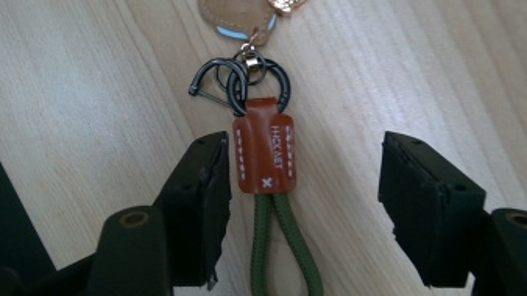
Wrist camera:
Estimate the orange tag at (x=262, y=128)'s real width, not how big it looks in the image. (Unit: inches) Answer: 0.9 inches or so.
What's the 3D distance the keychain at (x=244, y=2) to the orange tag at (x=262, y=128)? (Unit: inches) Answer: Around 2.2 inches, point to point.
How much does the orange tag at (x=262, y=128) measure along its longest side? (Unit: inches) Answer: Looks like 1.5 inches.
